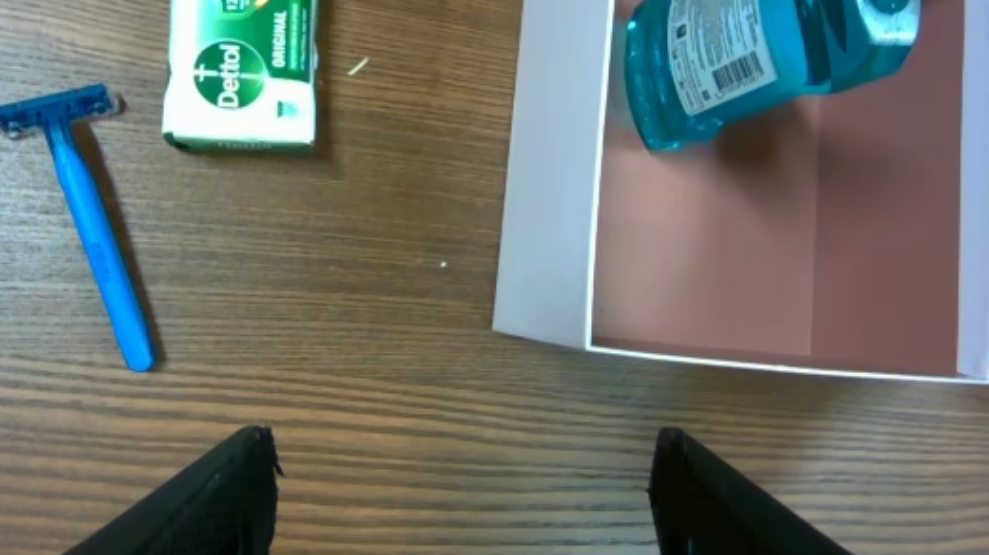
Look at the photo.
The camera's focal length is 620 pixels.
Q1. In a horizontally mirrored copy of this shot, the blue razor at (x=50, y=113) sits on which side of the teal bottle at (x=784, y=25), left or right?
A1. right

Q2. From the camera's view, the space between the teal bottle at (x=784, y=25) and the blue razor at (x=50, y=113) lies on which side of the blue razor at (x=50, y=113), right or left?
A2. right

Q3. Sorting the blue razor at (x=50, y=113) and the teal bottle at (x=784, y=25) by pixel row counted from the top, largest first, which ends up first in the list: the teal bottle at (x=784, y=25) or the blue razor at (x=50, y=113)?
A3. the blue razor

